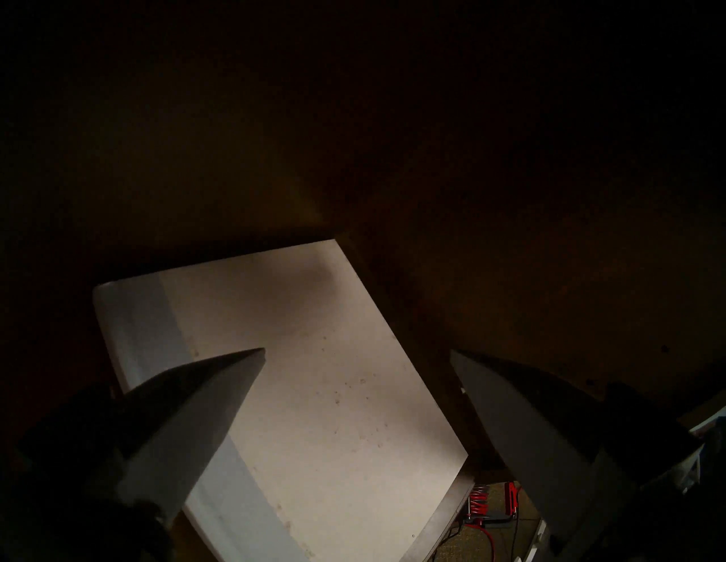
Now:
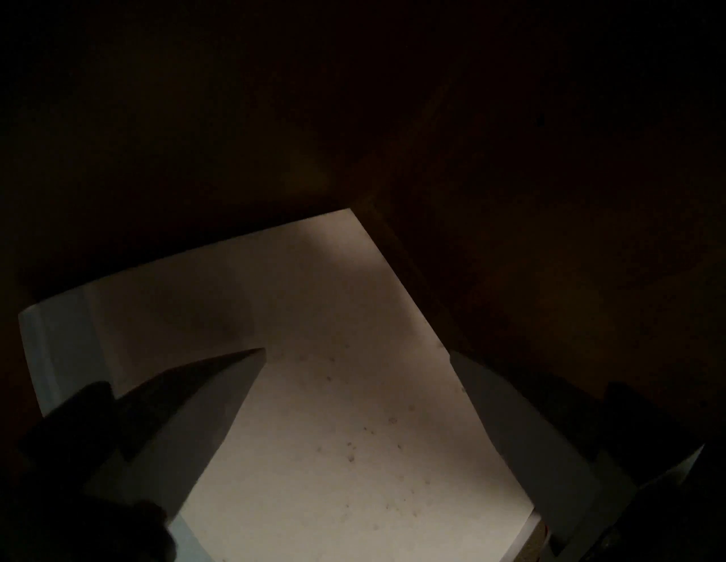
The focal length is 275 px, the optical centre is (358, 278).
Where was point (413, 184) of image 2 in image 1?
[379, 226]
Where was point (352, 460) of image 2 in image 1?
[337, 403]
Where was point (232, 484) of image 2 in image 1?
[263, 411]
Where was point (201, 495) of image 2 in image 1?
[241, 418]
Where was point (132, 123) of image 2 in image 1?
[228, 175]
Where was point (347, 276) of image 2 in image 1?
[333, 285]
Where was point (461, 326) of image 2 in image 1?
[409, 328]
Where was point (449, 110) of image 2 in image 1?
[406, 180]
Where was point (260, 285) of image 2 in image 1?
[277, 286]
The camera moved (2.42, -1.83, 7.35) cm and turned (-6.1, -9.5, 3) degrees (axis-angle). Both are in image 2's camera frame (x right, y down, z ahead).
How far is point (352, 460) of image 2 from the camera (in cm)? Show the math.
Match in image 1: (337, 403)
Lens distortion: too large to triangulate
Depth ≈ 11.9 cm
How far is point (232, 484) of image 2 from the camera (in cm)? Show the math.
Match in image 1: (263, 411)
Lens distortion: too large to triangulate
Depth ≈ 9.6 cm
